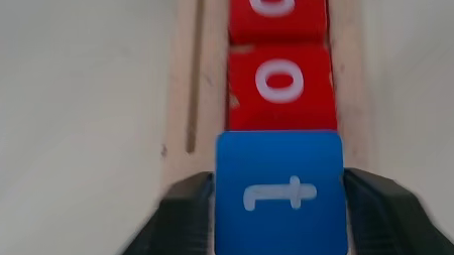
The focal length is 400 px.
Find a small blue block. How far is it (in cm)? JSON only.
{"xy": [278, 185], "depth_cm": 9.6}
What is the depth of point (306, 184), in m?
0.096
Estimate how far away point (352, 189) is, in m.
0.092
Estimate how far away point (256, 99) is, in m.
0.111
